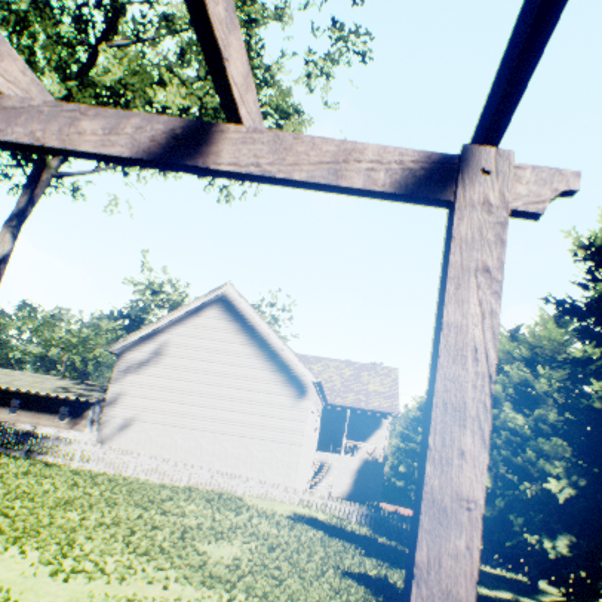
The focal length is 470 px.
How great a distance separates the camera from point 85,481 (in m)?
17.4

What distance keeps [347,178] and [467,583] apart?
121 cm

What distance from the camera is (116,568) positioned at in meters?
7.64

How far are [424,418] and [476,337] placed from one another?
28cm

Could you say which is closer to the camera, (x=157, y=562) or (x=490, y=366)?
(x=490, y=366)

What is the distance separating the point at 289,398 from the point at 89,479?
961 cm

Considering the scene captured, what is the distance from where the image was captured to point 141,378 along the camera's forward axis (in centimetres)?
2502

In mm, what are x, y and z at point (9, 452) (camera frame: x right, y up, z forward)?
(-13759, -7376, 23303)

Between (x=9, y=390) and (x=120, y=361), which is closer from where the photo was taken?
(x=120, y=361)

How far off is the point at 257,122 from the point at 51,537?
9763 millimetres

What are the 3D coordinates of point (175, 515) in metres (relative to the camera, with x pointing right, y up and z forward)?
(-3.56, -6.17, 13.28)

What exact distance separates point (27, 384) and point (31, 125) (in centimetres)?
5630

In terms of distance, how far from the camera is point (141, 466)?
22009 mm

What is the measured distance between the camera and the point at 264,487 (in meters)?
20.6

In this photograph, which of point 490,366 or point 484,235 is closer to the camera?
point 490,366

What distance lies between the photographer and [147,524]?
452 inches

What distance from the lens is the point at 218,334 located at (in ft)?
83.4

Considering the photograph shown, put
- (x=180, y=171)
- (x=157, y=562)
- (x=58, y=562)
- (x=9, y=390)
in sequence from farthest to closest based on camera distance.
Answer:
(x=9, y=390), (x=157, y=562), (x=58, y=562), (x=180, y=171)

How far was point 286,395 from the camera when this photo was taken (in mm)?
23964

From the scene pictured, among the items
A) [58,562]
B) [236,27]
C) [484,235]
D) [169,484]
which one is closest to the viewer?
[484,235]

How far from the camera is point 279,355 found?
2471cm

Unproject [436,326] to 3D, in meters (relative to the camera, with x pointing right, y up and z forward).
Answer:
(0.41, -0.08, 1.40)

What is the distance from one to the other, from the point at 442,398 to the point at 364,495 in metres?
32.9
